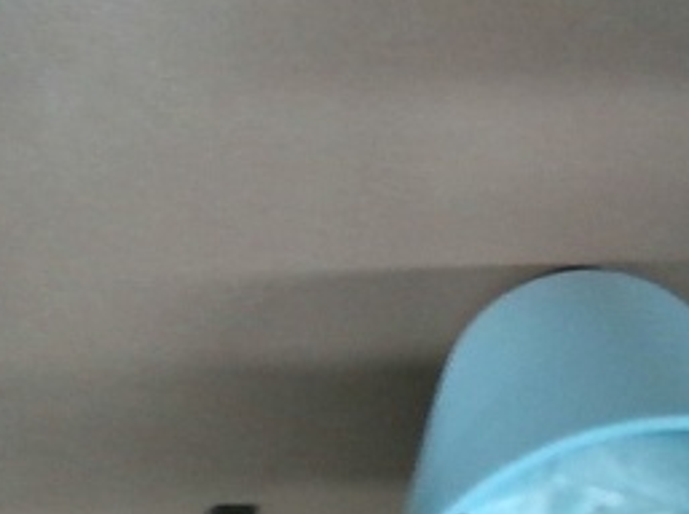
The distance between the lens and the surface at 414,218 is 8.1in.
The depth of the surface at 331,349 is 8.5in.
From the lens, the surface at 146,84 is about 7.8in away.
From the viewpoint of this photo, the surface at 221,507 is 6.4in away.
Judging by eye, the surface at 312,504 is 8.9in from the camera.
The surface at 234,274 lies at a distance from the surface at 331,349 of about 1.0in.
The distance between the lens and the surface at 49,129 is 8.0in.
